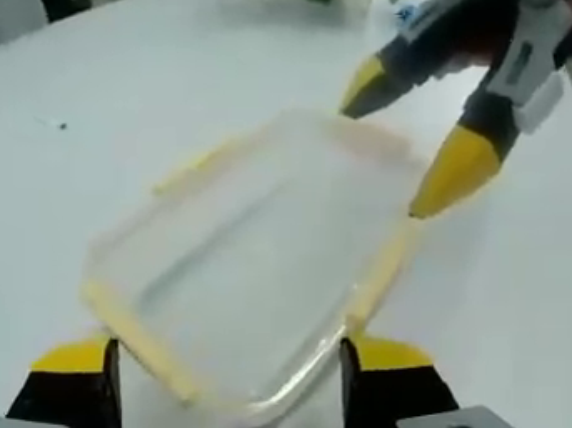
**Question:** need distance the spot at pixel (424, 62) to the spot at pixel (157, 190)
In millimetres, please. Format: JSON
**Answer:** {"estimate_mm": 211}

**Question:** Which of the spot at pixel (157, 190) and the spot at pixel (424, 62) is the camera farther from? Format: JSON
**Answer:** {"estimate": "spot at pixel (157, 190)"}

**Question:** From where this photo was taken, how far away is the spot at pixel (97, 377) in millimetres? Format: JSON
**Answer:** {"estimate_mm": 77}

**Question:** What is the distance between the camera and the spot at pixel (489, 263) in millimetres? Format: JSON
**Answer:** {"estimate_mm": 229}

